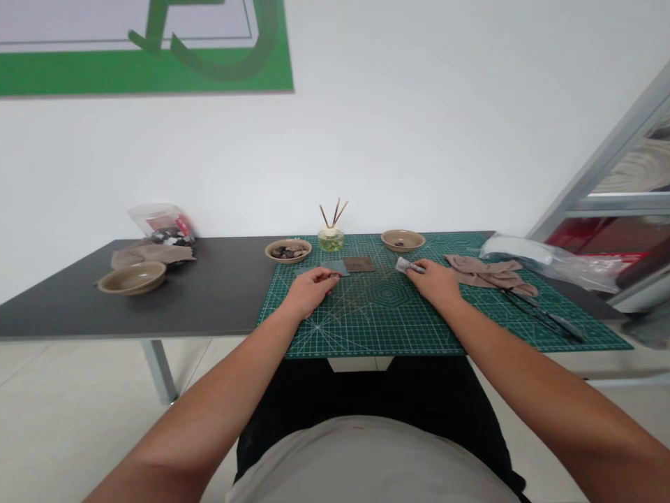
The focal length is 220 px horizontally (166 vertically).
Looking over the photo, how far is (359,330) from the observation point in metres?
0.369

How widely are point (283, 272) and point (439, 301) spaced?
0.334 m

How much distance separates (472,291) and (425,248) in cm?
19.9

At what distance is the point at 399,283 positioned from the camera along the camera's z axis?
474mm

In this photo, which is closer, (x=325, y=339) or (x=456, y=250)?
(x=325, y=339)

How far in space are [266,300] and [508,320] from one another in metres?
0.447

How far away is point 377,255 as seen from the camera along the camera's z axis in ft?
1.878

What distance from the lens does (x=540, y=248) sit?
0.525 metres

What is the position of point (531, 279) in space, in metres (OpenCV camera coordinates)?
(0.435, 0.082, 0.484)

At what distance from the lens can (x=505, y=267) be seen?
1.608ft

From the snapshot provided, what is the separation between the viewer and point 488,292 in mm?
445

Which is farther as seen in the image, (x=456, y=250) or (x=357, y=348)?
(x=456, y=250)

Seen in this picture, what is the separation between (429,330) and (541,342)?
173 mm

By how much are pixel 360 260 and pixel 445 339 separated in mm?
275

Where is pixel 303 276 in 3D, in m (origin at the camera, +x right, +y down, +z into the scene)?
(-0.058, 0.062, 0.399)

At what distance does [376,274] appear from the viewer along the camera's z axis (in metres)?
0.499

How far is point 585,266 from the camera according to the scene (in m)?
0.501

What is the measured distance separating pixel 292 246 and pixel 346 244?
6.25 inches

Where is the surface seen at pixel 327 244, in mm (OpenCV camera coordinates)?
(-20, -26, 593)

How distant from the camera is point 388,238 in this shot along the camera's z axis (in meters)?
0.613

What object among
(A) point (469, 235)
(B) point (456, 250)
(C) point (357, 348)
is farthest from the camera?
(A) point (469, 235)

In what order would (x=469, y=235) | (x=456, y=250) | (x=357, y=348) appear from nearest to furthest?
(x=357, y=348), (x=456, y=250), (x=469, y=235)
